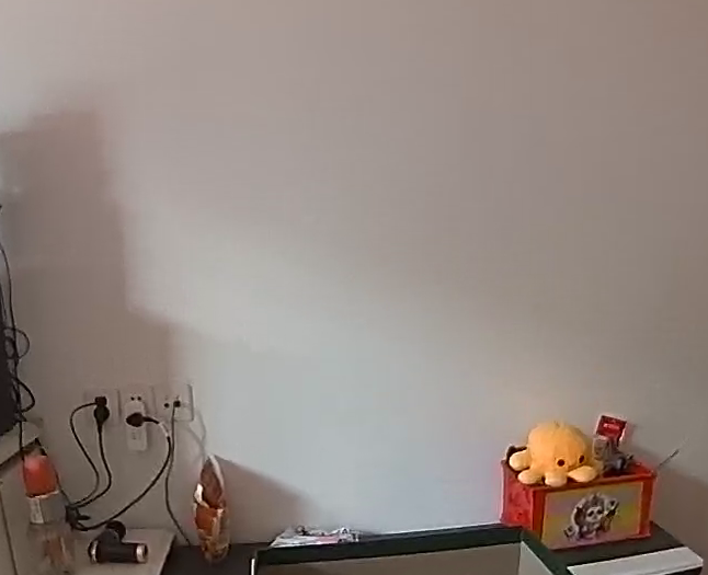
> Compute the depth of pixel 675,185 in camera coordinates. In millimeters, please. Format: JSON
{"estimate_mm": 1631}
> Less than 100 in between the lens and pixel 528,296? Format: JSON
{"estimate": true}
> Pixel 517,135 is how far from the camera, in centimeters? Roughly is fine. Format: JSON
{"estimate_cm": 158}
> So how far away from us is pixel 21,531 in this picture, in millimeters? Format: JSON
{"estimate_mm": 1169}
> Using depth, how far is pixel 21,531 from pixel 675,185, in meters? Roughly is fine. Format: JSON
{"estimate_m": 1.76}
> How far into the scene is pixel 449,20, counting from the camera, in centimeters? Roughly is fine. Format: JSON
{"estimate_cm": 156}
